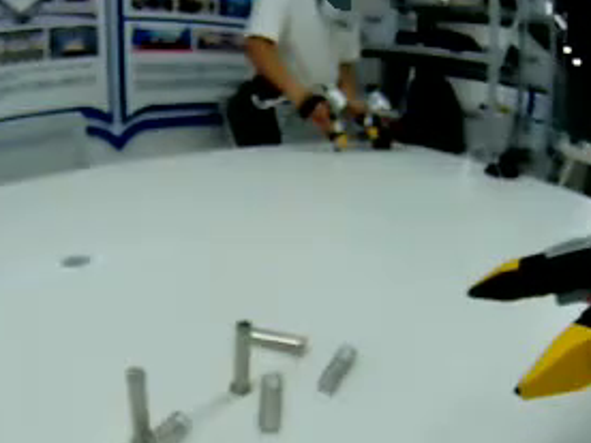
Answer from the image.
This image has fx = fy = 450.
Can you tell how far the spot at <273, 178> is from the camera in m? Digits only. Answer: 1.041
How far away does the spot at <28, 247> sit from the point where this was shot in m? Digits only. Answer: 0.556
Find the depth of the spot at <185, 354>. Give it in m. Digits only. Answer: 0.360
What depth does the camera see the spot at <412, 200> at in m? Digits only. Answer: 0.962
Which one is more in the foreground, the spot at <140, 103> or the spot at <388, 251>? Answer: spot at <388, 251>
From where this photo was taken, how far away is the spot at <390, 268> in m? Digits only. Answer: 0.584
